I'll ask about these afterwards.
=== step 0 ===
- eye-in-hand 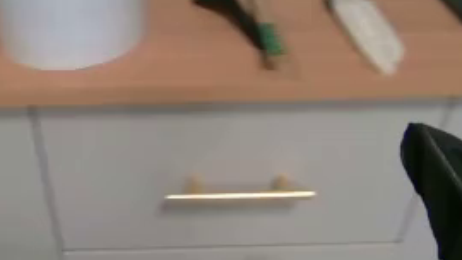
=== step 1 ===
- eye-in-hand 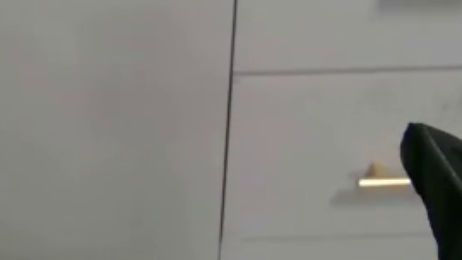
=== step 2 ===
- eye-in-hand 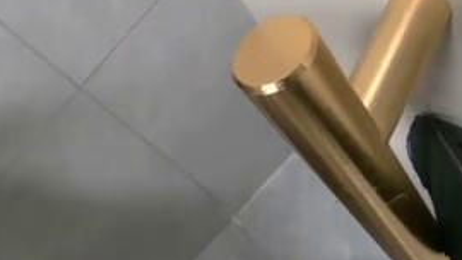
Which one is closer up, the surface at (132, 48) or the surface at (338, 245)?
surface at (132, 48)
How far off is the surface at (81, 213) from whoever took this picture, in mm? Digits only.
761
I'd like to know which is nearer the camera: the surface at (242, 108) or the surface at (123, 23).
surface at (123, 23)
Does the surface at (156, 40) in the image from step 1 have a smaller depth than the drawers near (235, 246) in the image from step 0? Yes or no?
Yes
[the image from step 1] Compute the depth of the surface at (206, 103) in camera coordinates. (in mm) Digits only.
492
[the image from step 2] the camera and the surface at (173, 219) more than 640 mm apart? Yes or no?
Yes
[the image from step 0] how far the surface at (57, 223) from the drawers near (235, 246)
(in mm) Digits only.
199
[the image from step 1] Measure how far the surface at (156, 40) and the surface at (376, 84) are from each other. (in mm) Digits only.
197
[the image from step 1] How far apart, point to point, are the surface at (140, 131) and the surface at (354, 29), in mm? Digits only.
199
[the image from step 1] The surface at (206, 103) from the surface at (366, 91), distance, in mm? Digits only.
141
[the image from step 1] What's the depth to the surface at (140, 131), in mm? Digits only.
501
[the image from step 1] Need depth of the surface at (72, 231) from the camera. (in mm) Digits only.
575
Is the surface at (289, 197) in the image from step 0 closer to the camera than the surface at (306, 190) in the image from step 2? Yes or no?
Yes
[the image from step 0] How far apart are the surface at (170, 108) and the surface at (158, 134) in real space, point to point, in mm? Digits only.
31
